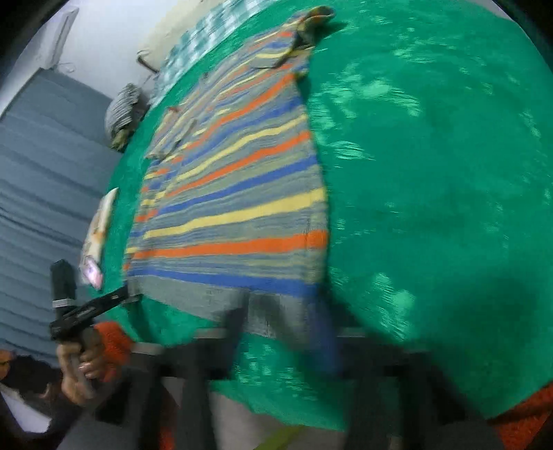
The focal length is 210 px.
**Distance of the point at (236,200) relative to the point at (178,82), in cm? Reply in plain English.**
Straight-line distance, the point at (178,82) to the point at (236,200): 111.5cm.

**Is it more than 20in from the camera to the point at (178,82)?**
Yes.

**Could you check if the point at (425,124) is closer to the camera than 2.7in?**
No.

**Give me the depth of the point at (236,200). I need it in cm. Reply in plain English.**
The camera sees the point at (236,200) at a depth of 17.5cm.

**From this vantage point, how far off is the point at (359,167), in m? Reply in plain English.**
In camera coordinates, the point at (359,167) has a depth of 0.125m.

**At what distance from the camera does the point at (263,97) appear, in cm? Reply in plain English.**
From where the picture was taken, the point at (263,97) is about 20.6cm away.

